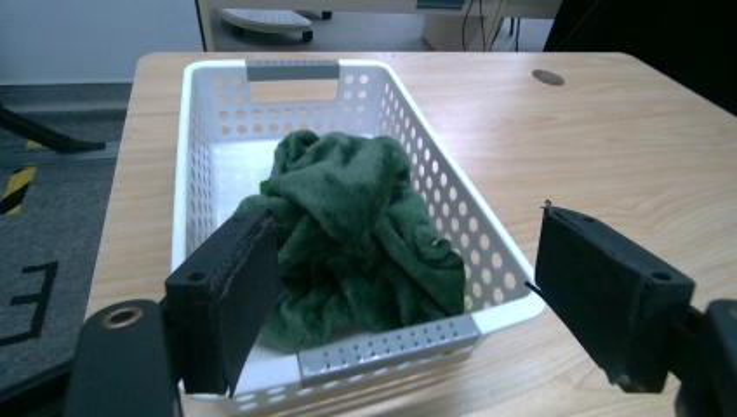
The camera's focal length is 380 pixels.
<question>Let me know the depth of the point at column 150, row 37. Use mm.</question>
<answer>1257 mm</answer>
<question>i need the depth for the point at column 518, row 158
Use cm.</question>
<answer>39.9 cm</answer>
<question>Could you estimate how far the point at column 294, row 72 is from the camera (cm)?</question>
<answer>32.4 cm</answer>
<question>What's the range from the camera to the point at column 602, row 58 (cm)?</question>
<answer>64.9 cm</answer>
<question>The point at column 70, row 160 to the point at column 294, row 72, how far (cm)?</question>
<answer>115.5 cm</answer>
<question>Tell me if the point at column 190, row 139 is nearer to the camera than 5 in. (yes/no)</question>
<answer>no</answer>
